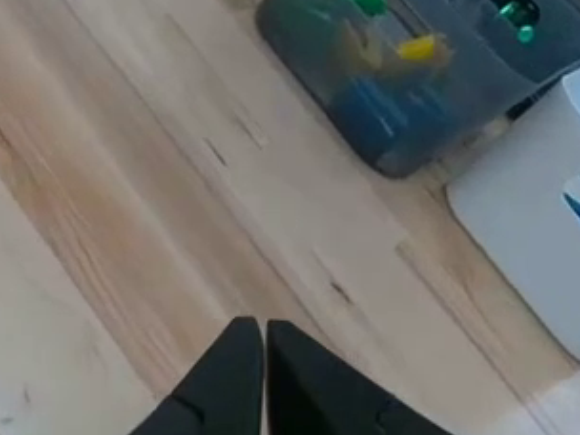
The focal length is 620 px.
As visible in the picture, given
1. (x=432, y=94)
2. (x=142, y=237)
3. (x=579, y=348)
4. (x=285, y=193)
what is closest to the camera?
(x=142, y=237)

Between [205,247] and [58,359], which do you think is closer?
[58,359]

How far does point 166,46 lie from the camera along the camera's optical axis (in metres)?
0.280

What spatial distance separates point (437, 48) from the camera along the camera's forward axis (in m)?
0.305

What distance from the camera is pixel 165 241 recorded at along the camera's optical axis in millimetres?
214

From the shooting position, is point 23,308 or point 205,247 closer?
point 23,308

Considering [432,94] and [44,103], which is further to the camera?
[432,94]

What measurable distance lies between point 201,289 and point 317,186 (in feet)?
0.319

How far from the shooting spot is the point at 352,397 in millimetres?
76

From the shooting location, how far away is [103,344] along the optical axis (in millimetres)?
176

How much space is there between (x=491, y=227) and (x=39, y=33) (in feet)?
0.784

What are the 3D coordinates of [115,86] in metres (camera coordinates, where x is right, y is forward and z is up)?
(-0.070, 0.243, 0.052)

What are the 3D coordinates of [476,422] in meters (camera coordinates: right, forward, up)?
(0.075, 0.263, -0.084)

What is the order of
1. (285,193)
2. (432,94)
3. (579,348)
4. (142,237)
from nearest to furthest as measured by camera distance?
(142,237) < (285,193) < (432,94) < (579,348)

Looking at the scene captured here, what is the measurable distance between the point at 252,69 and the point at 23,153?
14.6 cm

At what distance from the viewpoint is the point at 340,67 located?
1.053 ft

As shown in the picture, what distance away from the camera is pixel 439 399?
0.845 ft

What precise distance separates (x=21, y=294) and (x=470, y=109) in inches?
8.73

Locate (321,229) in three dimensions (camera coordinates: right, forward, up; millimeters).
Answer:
(13, 273, -5)

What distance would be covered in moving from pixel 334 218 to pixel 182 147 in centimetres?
7.8

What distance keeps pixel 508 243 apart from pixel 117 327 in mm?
224

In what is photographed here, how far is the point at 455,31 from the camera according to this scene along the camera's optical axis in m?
0.302

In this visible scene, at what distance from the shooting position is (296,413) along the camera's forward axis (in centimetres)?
8.1
